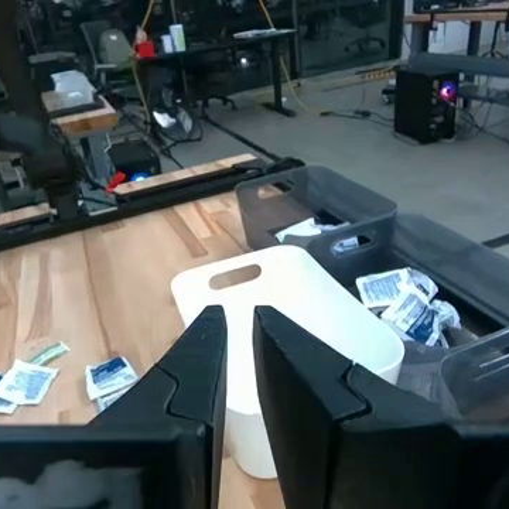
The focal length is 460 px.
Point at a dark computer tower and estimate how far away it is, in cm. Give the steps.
Position in the image: (426, 86)
Edge pixels: (422, 143), (427, 71)
Apparent size = sqrt((427 - 422)^2 + (143 - 71)^2) = 72 px
Actual size ≈ 46.6 cm
Distance = focal length * actual size / apparent size = 460 * 46.6 / 72 = 297.7 cm
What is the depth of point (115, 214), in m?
0.791
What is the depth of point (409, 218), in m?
0.486
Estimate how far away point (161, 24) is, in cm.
385.9
